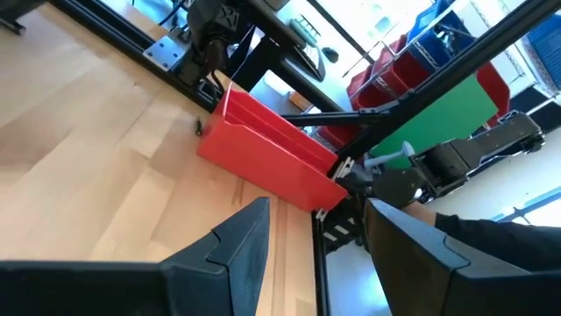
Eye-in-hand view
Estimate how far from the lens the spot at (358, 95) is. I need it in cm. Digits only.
213.7
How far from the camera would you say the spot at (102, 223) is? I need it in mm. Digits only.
307
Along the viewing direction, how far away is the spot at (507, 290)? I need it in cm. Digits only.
4.3
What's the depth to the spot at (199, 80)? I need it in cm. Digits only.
54.6
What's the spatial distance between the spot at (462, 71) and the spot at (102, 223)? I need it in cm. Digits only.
58.5
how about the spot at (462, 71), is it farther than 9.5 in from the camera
Yes
